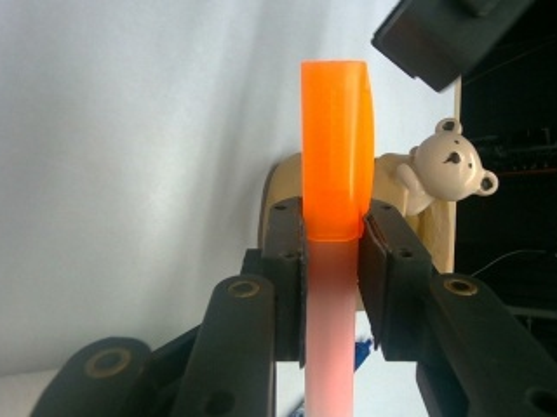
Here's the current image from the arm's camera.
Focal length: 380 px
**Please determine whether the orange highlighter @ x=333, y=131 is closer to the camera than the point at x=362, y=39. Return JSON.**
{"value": true}

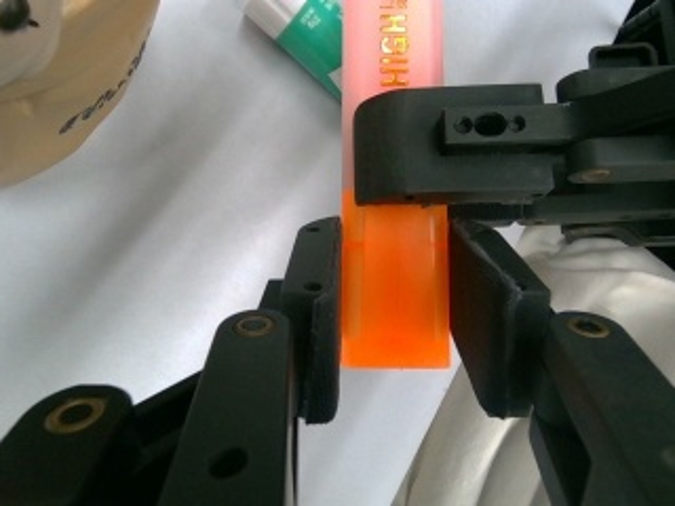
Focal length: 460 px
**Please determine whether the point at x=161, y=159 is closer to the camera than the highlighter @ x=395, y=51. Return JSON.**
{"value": false}

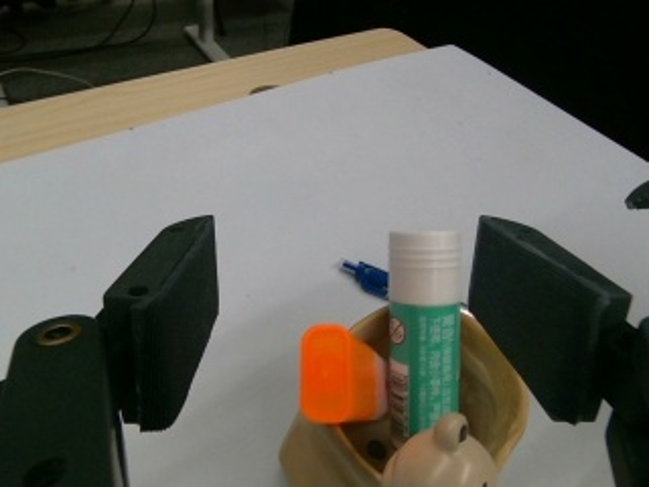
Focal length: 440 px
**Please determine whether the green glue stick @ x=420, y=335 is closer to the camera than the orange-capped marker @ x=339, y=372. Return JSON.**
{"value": false}

